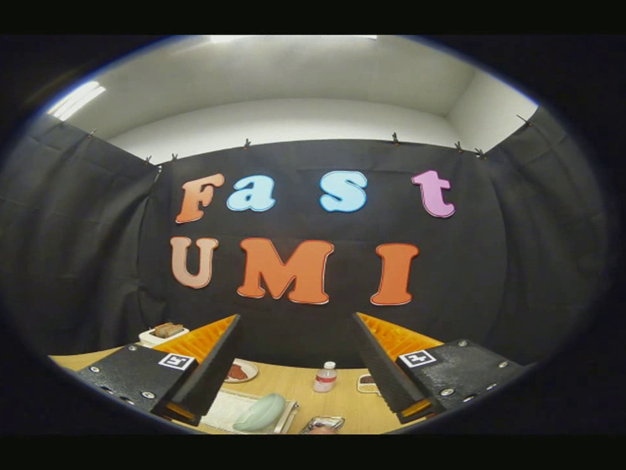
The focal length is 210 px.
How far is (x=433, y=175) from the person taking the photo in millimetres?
837

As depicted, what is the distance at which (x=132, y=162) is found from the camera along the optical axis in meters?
0.888

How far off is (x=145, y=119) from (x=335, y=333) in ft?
8.995

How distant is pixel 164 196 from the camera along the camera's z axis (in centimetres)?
103.5

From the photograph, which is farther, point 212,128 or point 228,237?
point 212,128

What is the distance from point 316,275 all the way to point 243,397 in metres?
0.578

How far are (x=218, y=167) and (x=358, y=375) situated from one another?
4.156 ft

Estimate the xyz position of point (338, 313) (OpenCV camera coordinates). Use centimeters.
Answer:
(10.4, 34.6, 77.9)

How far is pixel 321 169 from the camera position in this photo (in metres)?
0.905

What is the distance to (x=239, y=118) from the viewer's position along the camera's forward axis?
1.419 metres

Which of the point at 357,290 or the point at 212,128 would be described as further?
the point at 212,128

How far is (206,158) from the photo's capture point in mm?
1032

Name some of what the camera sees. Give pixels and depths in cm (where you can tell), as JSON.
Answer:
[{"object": "white dish rack", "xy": [233, 410]}, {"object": "pale green plate", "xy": [261, 412]}, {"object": "red label", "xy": [326, 377], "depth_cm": 52.8}, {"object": "wooden table", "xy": [334, 408]}]

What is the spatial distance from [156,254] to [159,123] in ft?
5.555

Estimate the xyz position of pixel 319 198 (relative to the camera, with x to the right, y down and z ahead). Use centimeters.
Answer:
(3.0, -17.3, 87.8)

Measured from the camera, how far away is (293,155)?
0.941 m

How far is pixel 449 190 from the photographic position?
818 mm

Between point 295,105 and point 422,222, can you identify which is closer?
point 422,222
